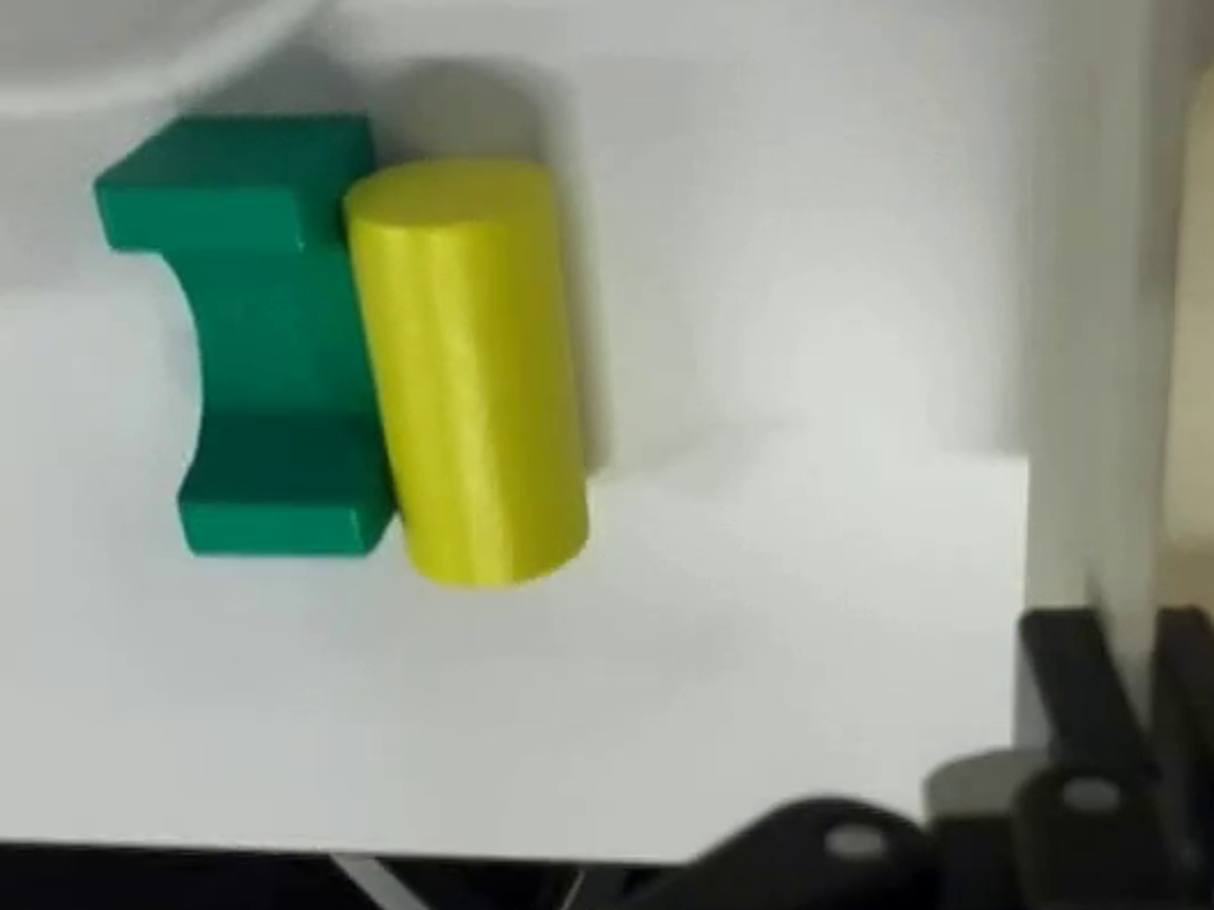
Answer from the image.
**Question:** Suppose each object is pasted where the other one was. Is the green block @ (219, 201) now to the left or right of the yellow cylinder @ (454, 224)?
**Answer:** right

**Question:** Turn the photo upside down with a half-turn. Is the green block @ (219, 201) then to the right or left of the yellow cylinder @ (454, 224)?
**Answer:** right

